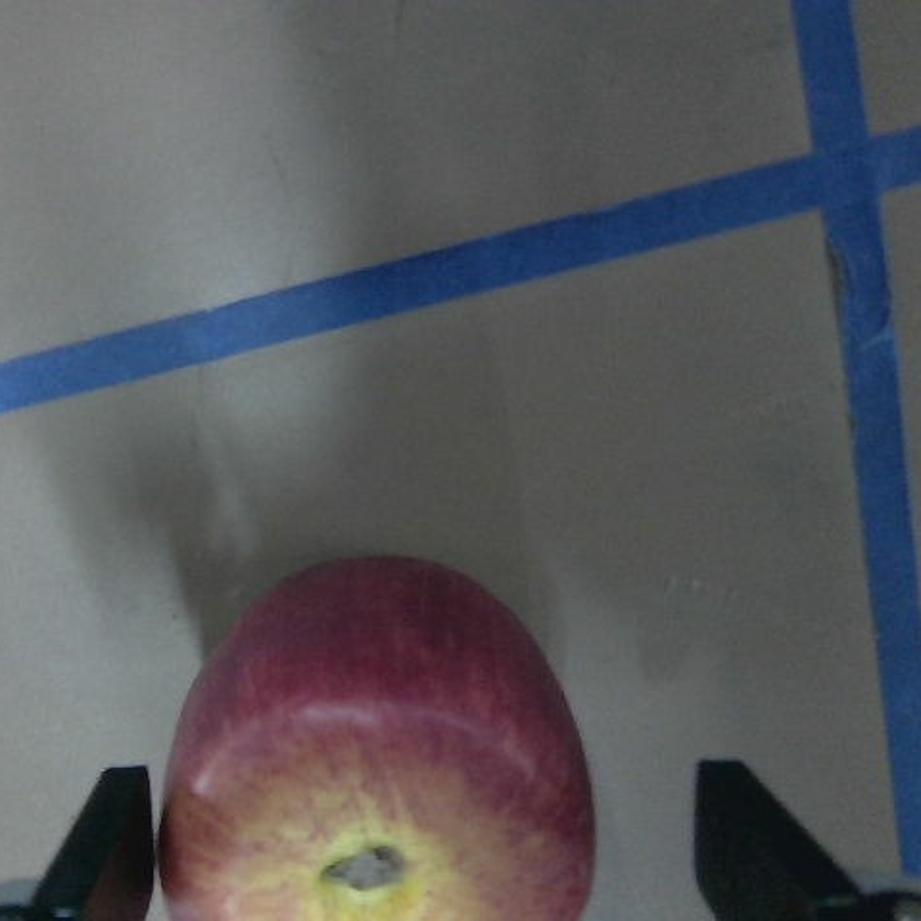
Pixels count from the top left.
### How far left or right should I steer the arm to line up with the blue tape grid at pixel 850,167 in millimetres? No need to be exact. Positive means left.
-78

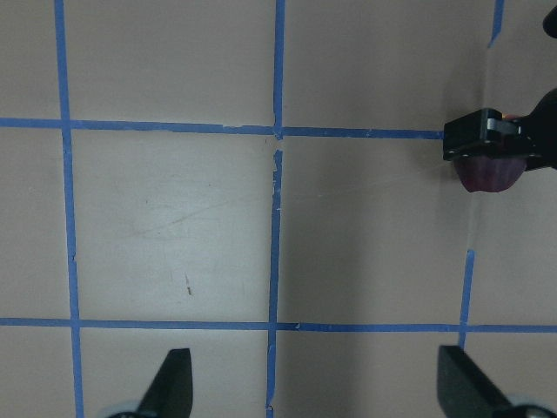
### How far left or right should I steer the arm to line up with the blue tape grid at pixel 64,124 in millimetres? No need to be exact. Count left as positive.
257

